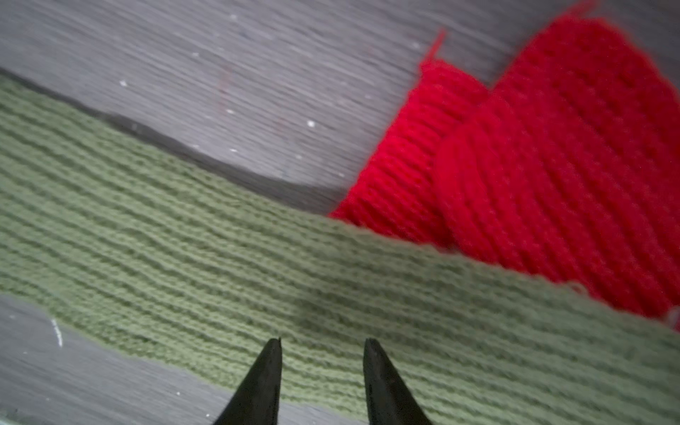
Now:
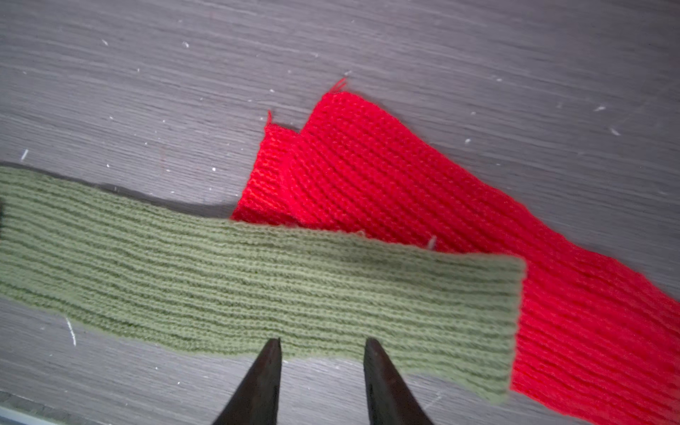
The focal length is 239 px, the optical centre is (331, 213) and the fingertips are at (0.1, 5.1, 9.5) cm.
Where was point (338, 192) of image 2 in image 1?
[541, 206]
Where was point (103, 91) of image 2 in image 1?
out of view
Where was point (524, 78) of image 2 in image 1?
out of view
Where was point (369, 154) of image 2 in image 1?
[607, 148]
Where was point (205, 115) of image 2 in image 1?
[312, 20]
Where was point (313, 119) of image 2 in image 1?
[526, 64]
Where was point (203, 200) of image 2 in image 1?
[283, 174]
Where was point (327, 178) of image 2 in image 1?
[531, 179]
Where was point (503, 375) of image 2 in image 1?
out of view
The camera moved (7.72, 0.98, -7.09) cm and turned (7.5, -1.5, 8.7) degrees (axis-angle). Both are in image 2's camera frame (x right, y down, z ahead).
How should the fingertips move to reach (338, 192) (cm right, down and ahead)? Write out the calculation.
Match in image 1: (541, 206)
Lens distortion: small
Without the rotation = (541, 206) rotated by (-7.5, 1.5, -8.7) degrees = (550, 205)
Parallax in x = 550 − 338 = 212 px
Pixels from centre = 550 − 331 = 219 px
Depth = (focal length × move right − pixels from centre × move ahead) / parallax = (239 × 7.72 − 219 × (-7.09)) / 212 = (1845.08 − (-1552.71)) / 212 = 3397.79 / 212 = 16.0 cm
Right of the camera = (x − centre x) × depth / focal length = (338 − 331) × 16.0 / 239 = 0.5 cm
Down from the camera = (y − centre y) × depth / focal length = (192 − 213) × 16.0 / 239 = -1.4 cm
Offset = (right, down, depth) − fingertips = (0.5, -1.4, 16.0) − (0.1, 5.1, 9.5) = (0.4, -6.5, 6.5) cm
Would the fingertips close on that exact spot? no
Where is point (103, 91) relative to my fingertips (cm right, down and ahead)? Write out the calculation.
Match in image 1: out of view, so can't triangulate
Depth ≈ 17.7 cm
Right of the camera ≈ -16.9 cm
Down from the camera ≈ -8.5 cm
Offset = (right, down, depth) − fingertips = (-16.9, -8.5, 17.7) − (0.1, 5.1, 9.5) = (-17.0, -13.6, 8.2) cm
Would the fingertips close on that exact spot? no
